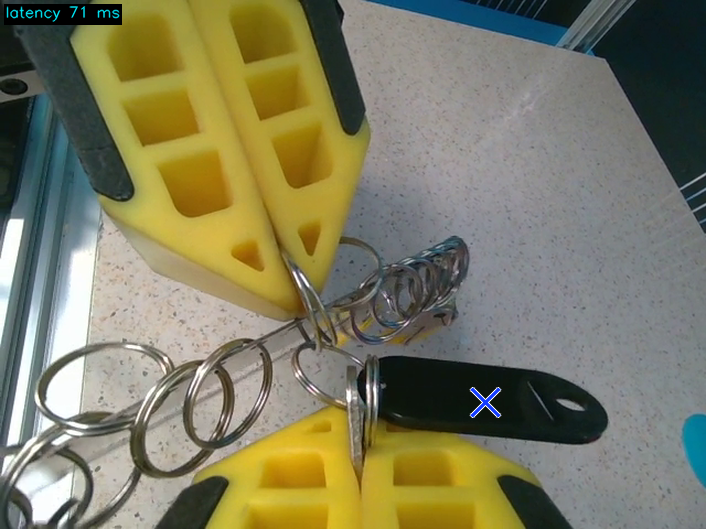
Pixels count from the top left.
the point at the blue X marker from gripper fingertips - 1.1 inches
